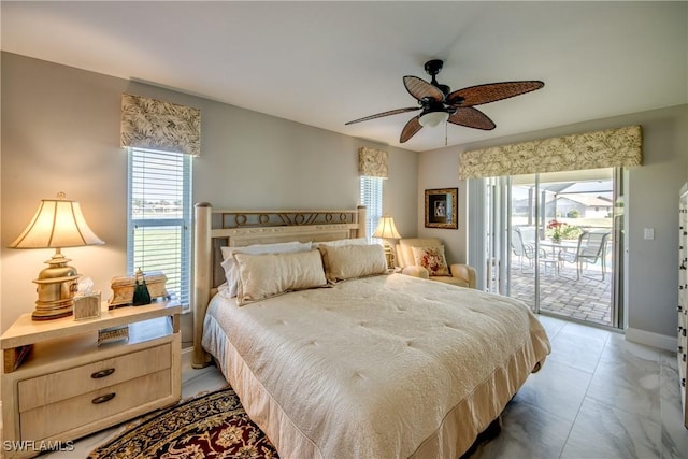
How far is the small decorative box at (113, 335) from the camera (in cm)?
196.3
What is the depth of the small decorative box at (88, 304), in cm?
179.4
